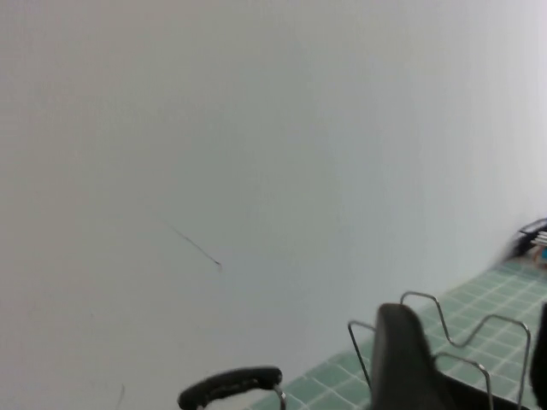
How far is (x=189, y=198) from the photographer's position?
0.479m

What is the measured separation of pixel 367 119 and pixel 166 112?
29.1 centimetres

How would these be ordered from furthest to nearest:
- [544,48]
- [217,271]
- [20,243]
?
[544,48], [217,271], [20,243]

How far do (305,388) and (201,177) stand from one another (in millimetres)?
334

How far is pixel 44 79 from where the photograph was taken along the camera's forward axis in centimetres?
36.8

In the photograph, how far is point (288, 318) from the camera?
0.635 metres

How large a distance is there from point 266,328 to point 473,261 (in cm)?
53.1

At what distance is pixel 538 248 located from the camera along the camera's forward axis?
3.625 ft

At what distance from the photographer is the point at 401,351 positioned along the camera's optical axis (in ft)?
0.290

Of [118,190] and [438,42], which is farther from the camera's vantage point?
[438,42]

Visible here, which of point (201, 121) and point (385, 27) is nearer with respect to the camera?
point (201, 121)

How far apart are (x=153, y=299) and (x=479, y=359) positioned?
1.628 ft

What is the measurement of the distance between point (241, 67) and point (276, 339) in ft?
1.079

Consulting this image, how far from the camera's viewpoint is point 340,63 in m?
0.575

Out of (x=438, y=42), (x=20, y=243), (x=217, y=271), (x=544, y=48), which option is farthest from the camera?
(x=544, y=48)

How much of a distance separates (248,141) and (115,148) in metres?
0.140

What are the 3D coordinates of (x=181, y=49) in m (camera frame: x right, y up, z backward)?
(-0.074, 0.136, -0.432)

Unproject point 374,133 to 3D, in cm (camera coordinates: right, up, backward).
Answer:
(13.3, 10.0, -65.7)

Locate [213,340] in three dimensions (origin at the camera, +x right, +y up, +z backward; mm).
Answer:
(-61, -138, -553)

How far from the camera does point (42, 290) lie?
0.408m

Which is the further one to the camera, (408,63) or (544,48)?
(544,48)

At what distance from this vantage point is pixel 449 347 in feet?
2.526

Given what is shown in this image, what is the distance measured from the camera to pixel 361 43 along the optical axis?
59.1 centimetres
